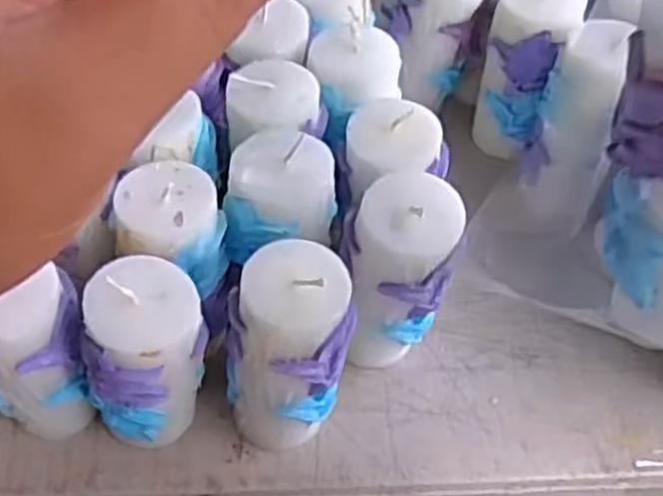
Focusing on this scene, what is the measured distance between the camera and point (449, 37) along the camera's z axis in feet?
1.63

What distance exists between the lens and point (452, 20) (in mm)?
484

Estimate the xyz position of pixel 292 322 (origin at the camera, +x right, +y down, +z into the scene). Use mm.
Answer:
(-16, 31, 320)

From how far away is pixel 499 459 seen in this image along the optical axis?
1.325 ft

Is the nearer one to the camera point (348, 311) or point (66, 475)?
point (348, 311)

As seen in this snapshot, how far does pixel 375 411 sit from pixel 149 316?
15.2cm

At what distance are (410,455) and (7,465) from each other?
205mm

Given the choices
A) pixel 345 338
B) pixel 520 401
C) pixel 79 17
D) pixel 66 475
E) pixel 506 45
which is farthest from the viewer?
pixel 506 45

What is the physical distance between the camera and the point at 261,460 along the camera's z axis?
0.40 m

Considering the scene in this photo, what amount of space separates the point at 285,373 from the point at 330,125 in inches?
5.74

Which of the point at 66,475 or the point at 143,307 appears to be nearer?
the point at 143,307

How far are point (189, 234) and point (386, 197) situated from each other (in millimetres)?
88

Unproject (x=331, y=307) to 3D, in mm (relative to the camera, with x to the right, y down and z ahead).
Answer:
(0, 25, 326)

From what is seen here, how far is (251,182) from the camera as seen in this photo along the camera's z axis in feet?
1.19

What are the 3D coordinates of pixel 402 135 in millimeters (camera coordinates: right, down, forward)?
(33, -52, 390)

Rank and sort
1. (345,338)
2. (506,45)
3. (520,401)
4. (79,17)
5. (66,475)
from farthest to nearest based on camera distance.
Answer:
(506,45) > (520,401) > (66,475) > (345,338) > (79,17)

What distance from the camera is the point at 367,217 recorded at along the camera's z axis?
1.168 feet

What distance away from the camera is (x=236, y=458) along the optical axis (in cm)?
39.5

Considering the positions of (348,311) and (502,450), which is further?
(502,450)

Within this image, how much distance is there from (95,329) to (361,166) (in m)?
0.15

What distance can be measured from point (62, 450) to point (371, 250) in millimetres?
188

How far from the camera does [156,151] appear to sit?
0.38 meters

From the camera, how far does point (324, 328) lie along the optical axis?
0.33 meters
